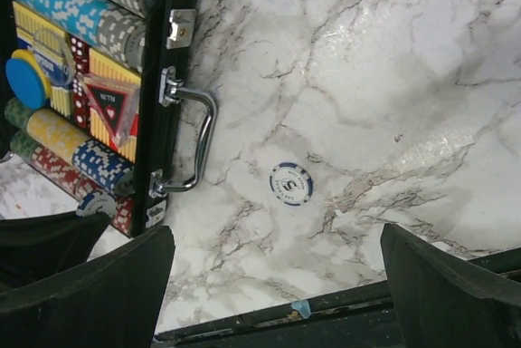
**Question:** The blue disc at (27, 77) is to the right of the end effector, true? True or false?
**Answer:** false

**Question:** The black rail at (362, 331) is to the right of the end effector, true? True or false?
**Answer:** true

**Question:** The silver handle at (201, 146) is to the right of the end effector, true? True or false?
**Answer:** false

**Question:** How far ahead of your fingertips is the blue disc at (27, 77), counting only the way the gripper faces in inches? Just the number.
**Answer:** 9.0

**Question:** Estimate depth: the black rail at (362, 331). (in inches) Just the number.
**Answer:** 13.8

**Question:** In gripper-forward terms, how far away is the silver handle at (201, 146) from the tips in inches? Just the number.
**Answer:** 6.1

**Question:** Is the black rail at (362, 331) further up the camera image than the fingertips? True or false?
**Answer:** false

